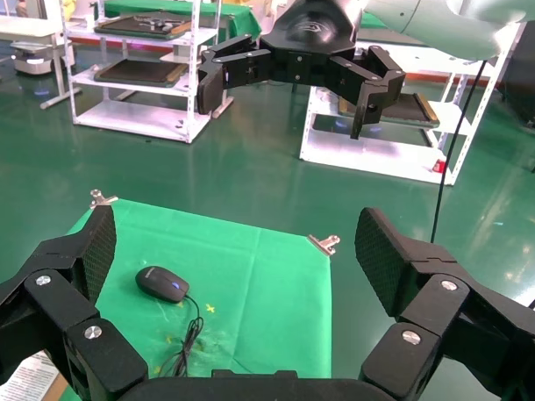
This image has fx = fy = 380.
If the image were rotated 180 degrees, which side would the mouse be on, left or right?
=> Right.
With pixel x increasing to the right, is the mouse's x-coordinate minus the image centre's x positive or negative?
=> Negative.
